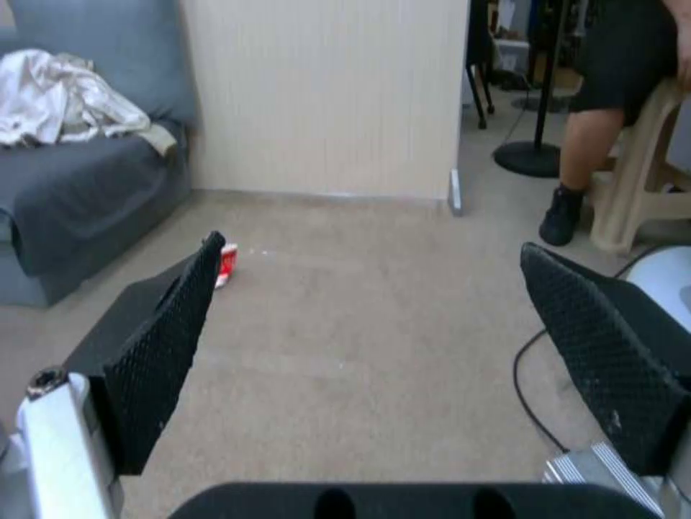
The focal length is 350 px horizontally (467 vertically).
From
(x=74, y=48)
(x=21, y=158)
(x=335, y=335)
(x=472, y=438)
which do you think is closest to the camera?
(x=472, y=438)

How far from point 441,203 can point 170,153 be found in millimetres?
1072

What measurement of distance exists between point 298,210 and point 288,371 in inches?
28.57

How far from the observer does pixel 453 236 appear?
1227 millimetres

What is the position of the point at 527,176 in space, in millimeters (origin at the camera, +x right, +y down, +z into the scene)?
(855, -305, 1642)

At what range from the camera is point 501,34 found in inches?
130.52

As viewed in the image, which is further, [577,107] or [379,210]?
[379,210]

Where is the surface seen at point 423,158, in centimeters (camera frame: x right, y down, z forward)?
(31.1, -31.5, 140.5)

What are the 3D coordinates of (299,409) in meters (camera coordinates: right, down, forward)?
(-0.094, 0.220, 0.710)

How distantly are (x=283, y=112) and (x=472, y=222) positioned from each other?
812 mm

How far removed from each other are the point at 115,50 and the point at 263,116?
0.56m

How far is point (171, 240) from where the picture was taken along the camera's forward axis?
1.28 metres

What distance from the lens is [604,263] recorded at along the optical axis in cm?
108.9

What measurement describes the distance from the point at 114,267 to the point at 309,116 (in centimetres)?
81.4

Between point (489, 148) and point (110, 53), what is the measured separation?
1.82 meters

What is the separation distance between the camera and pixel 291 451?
640mm

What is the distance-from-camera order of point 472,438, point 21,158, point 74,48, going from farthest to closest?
point 74,48 → point 21,158 → point 472,438

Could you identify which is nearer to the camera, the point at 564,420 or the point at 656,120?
the point at 564,420

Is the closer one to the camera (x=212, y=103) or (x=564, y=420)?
(x=564, y=420)

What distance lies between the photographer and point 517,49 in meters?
3.14

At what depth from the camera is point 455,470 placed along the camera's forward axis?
0.61 m

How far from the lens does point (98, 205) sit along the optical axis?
1077mm

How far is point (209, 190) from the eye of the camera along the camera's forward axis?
1607 mm
